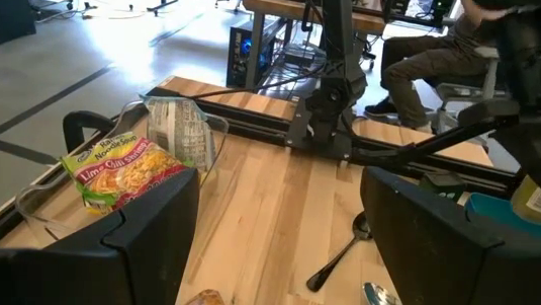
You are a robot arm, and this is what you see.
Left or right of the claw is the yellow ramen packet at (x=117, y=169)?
It's left for the yellow ramen packet at (x=117, y=169).

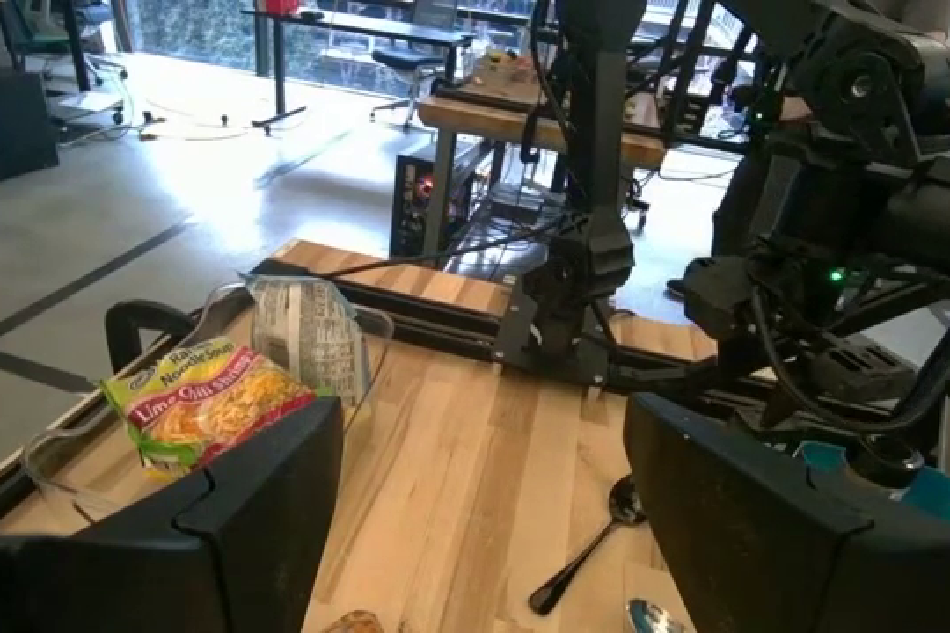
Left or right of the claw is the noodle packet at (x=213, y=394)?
It's left for the noodle packet at (x=213, y=394).

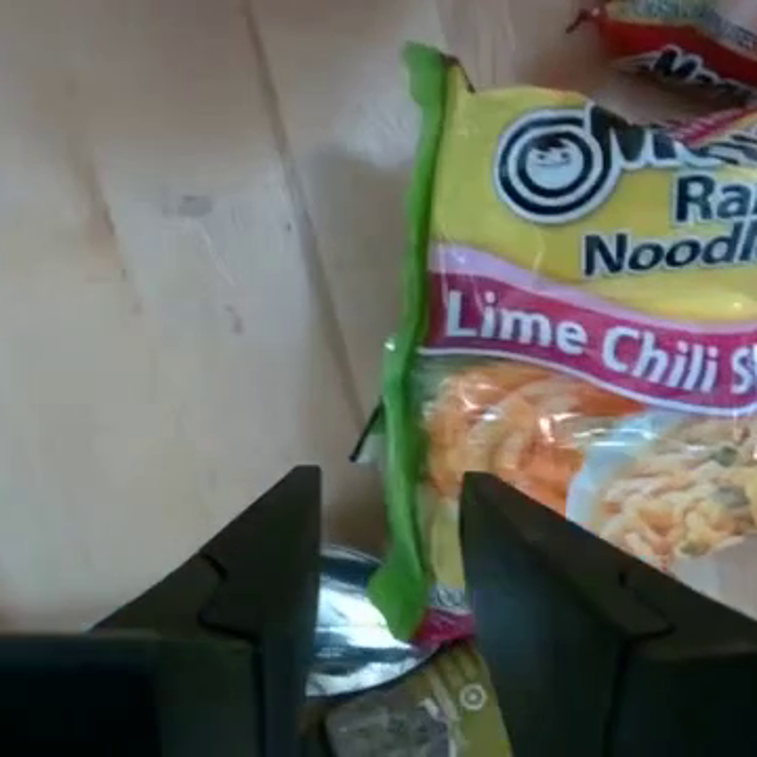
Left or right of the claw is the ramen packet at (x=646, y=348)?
It's right for the ramen packet at (x=646, y=348).

